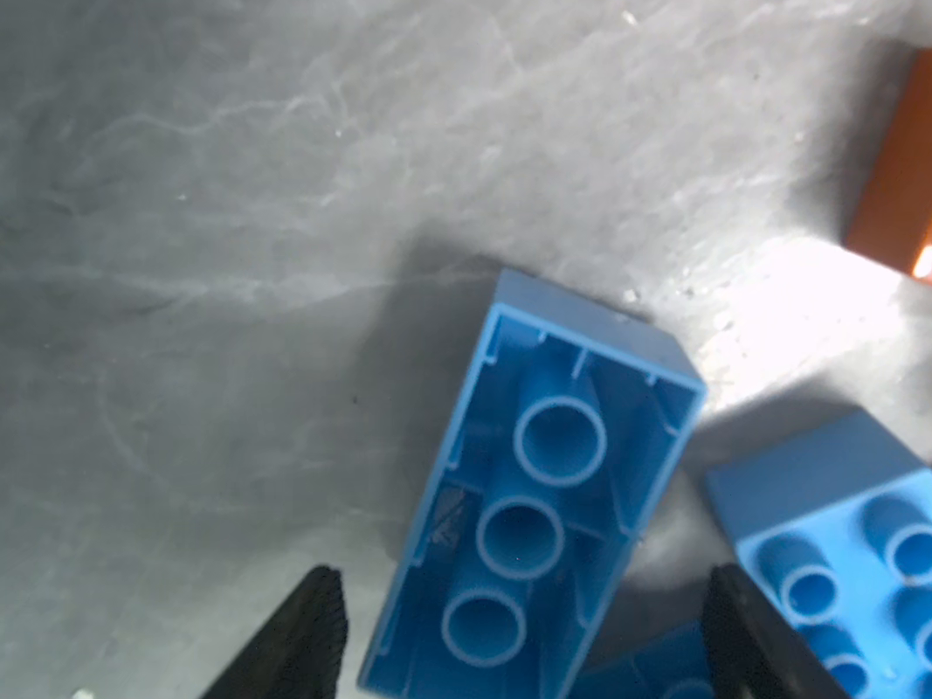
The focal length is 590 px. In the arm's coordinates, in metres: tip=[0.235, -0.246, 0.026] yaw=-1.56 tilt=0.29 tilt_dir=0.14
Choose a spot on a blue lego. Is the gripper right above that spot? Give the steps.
Blue lego: pixel (526, 452)
Where the gripper would land: (529, 604)
Gap right in the picture ~ -0.001 m
Gap up in the picture ~ 0.028 m
Picture right, in the arm's axes = (cos(yaw), sin(yaw)) = (cos(-1.56), sin(-1.56)) = (0.011, -1.000)
Picture up, in the arm's axes = (-sin(yaw), cos(yaw)) = (1.000, 0.011)
Move = gap right * picture right + gap up * picture up = -0.001 * (0.011, -1.000) + 0.028 * (1.000, 0.011) = (0.028, 0.001) m
New position = tip + move = (0.235, -0.246) + (0.028, 0.001) = (0.263, -0.245) m
Length of the move = sqrt(0.028**2 + 0.001**2) = 0.028 m
Lined up (within 0.02 m)? 0.028 >= 0.02, so no
